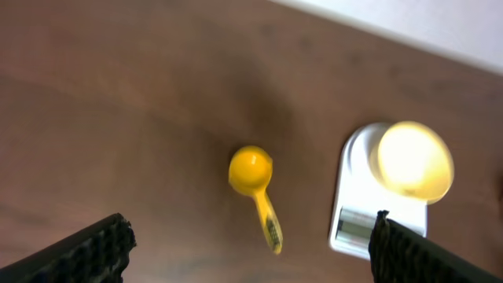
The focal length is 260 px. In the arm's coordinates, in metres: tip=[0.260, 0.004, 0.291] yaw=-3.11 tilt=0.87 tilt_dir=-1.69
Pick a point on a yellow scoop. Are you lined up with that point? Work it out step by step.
Yellow scoop: pixel (250, 168)
Going straight down, the gripper lands at: (216, 245)
Gap right in the image ≈ 0.043 m
Gap up in the image ≈ 0.109 m
Image right, in the arm's axes = (cos(yaw), sin(yaw)) = (cos(-3.11), sin(-3.11)) = (-1.000, -0.032)
Image up, in the arm's axes = (-sin(yaw), cos(yaw)) = (0.032, -1.000)
Move = gap right × image right + gap up × image up = 0.043 × (-1.000, -0.032) + 0.109 × (0.032, -1.000) = (-0.040, -0.110) m
Goal = tip + move = (0.260, 0.004) + (-0.040, -0.110) = (0.220, -0.106) m
Distance to move = √((-0.040)² + (-0.110)²) = 0.117 m
Lined up (within 0.02 m)? 0.117 ≥ 0.02, so no
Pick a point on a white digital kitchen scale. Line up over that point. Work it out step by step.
White digital kitchen scale: pixel (364, 197)
Going straight down, the gripper lands at: (216, 245)
Gap right in the image ≈ 0.228 m
Gap up in the image ≈ 0.072 m
Image right, in the arm's axes = (cos(yaw), sin(yaw)) = (cos(-3.11), sin(-3.11)) = (-1.000, -0.032)
Image up, in the arm's axes = (-sin(yaw), cos(yaw)) = (0.032, -1.000)
Move = gap right × image right + gap up × image up = 0.228 × (-1.000, -0.032) + 0.072 × (0.032, -1.000) = (-0.226, -0.079) m
Goal = tip + move = (0.260, 0.004) + (-0.226, -0.079) = (0.034, -0.075) m
Distance to move = √((-0.226)² + (-0.079)²) = 0.239 m
Lined up before the move (within 0.02 m)? 0.239 ≥ 0.02, so no
